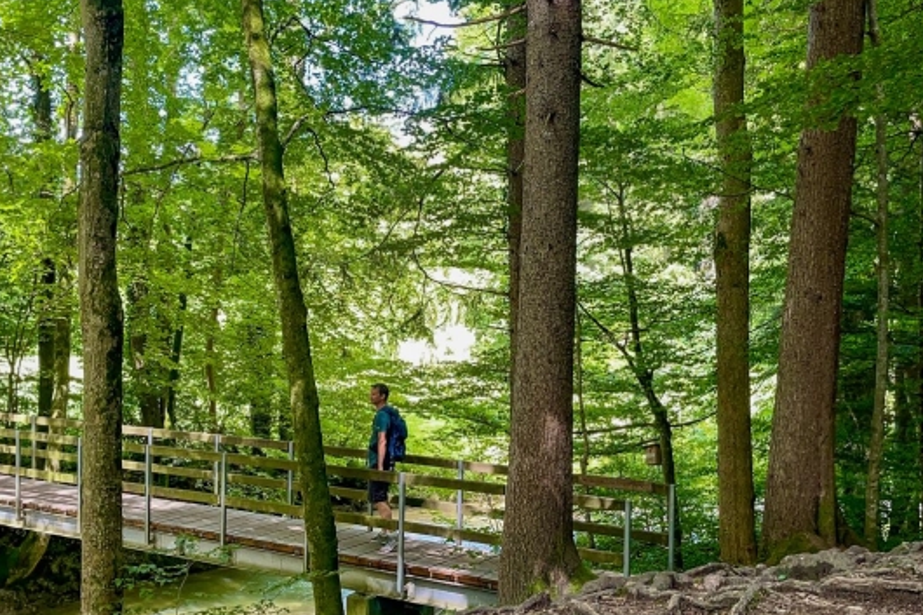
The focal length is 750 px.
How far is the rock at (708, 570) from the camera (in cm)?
470.3
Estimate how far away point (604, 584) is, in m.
4.453
